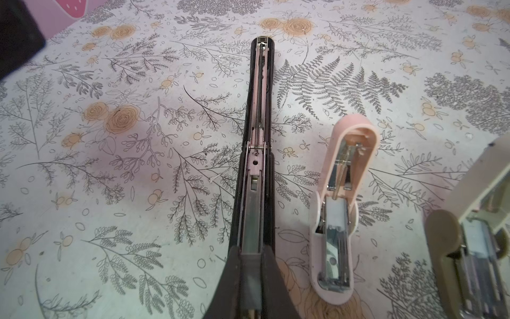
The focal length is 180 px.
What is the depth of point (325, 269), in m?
0.117
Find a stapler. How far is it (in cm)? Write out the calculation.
Position in the image: (353, 146)
Opposite edges: (322, 298), (355, 114)
Apparent span = √((355 − 322)² + (298 − 114)²) = 187 px
Physical span ≈ 11.2 cm
Distance = focal length × physical span / apparent span = 180 × 11.2 / 187 = 10.8 cm
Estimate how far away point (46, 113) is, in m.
0.220
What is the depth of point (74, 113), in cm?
21.7
